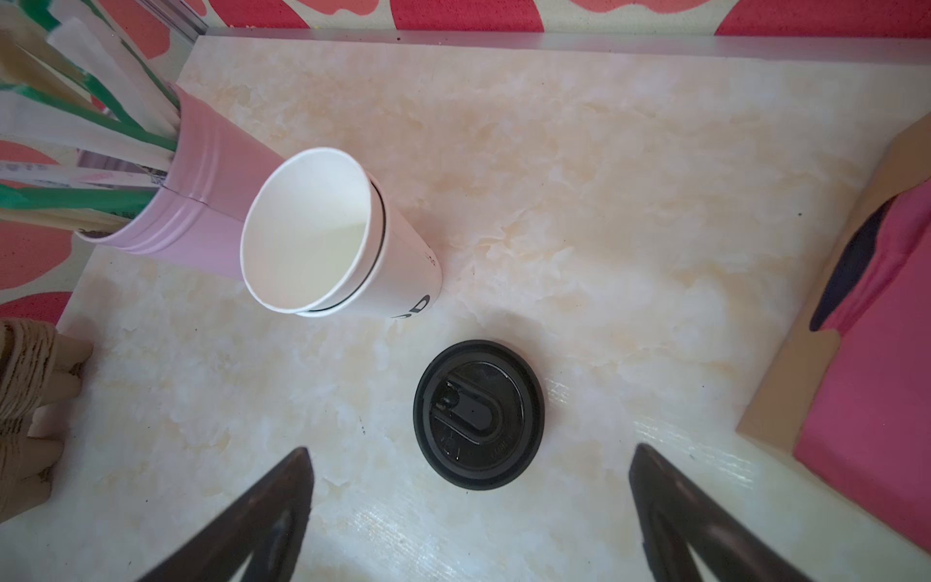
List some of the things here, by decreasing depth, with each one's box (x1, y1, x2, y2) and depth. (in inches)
1. white paper cup: [240, 148, 385, 313], 8.5 in
2. white paper cup: [296, 178, 442, 319], 8.3 in
3. black plastic cup lid: [413, 340, 544, 490], 8.3 in
4. pink bucket: [78, 87, 283, 280], 7.7 in
5. cardboard box: [737, 114, 931, 479], 6.7 in

